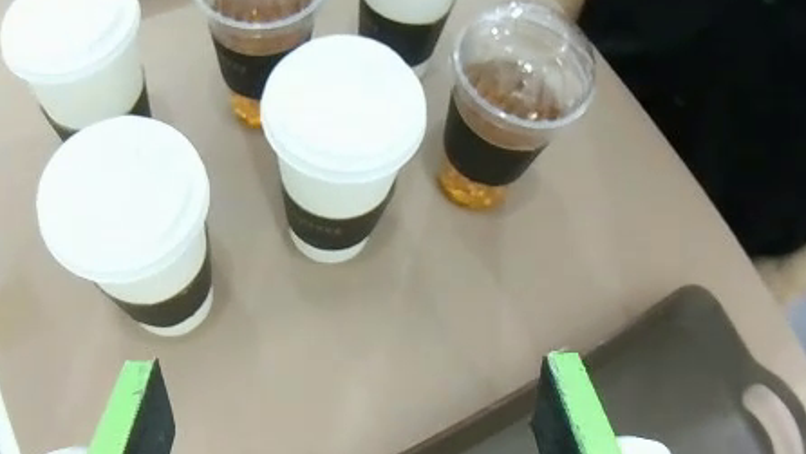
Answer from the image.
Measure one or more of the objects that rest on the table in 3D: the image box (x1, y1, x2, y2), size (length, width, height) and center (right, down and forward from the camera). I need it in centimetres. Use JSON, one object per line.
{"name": "clear plastic cup", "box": [439, 2, 595, 210], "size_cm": [8.3, 6.8, 17.4], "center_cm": [6.4, -6.7, 44.4]}

